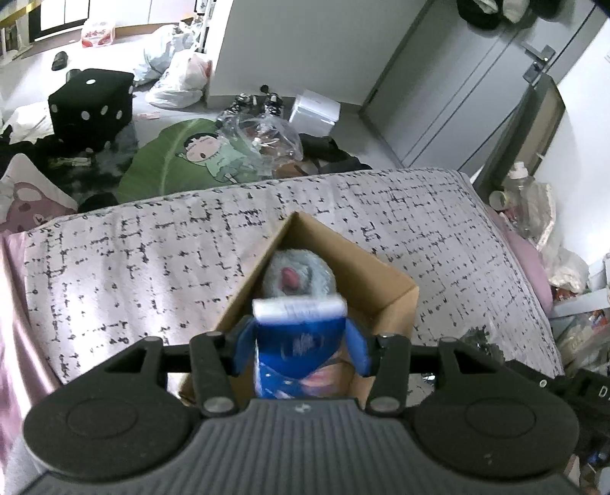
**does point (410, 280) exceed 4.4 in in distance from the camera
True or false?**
true

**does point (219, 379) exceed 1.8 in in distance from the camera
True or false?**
true

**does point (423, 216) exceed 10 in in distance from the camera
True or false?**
true

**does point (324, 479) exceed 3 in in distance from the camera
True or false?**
false

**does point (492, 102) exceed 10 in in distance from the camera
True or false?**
true

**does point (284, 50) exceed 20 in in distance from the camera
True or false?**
true

